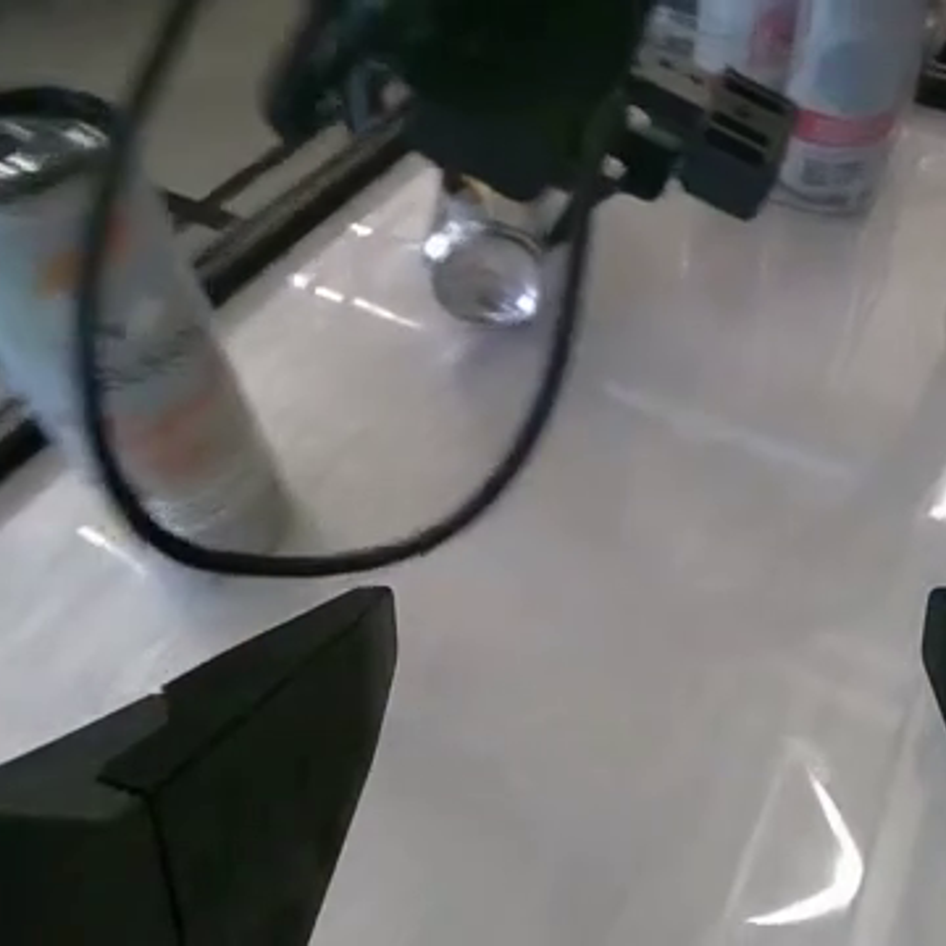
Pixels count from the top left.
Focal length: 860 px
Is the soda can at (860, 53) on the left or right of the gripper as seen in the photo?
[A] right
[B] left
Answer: [A]
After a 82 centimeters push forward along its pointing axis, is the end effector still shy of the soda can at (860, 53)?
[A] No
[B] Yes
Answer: [A]
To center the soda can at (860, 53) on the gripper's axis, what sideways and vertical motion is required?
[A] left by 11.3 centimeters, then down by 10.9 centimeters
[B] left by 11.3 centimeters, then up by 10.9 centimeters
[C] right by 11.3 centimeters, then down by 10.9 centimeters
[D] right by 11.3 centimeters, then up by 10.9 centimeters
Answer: [D]
